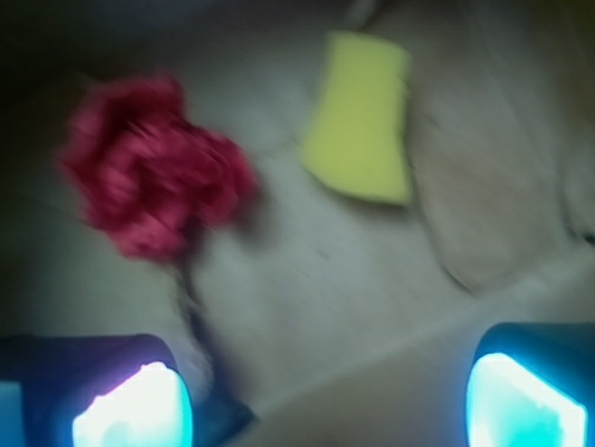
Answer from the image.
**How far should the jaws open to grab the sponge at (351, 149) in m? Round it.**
0.03 meters

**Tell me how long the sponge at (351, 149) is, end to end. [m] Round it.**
0.06 meters

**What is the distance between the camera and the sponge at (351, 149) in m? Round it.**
0.14 meters

